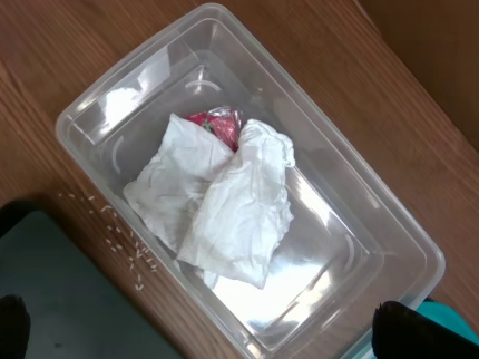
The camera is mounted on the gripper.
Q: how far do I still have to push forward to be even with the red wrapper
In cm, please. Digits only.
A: 31.0
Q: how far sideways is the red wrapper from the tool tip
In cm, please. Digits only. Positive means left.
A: -1.7
